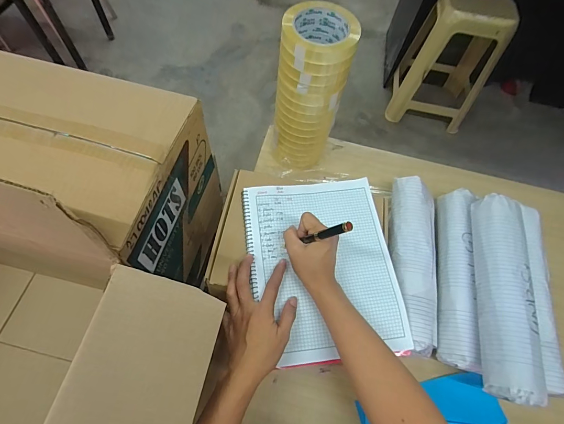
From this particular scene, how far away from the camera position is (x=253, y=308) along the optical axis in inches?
17.52

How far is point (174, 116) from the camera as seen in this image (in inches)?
18.46

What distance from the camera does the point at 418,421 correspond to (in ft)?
1.061

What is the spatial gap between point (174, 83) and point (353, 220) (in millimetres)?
2189

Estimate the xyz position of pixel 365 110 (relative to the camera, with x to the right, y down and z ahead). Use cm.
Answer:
(55.0, -67.3, 209.2)

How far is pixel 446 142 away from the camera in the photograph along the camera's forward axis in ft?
6.974

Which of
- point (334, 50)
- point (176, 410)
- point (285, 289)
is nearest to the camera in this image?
point (176, 410)

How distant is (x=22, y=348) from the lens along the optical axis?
64.1 cm

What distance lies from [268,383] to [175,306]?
229mm

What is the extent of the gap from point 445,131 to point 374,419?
2.156m

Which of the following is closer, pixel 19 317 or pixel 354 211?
pixel 354 211

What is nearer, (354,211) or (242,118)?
(354,211)

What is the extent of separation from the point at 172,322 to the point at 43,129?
0.324m

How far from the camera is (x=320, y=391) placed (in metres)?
0.500

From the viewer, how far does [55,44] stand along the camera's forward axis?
2175mm

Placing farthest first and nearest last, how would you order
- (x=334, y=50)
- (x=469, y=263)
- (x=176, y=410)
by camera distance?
(x=469, y=263) → (x=334, y=50) → (x=176, y=410)

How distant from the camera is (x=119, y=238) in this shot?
0.374 meters

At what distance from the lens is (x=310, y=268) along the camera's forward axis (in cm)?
43.5

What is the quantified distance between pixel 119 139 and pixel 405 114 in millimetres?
2033

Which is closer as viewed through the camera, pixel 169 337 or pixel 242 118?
pixel 169 337

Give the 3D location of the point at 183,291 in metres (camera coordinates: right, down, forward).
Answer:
(-0.121, 0.097, 0.382)

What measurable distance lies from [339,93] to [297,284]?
31.2 cm

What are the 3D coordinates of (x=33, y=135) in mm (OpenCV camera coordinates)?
(-340, -105, 427)
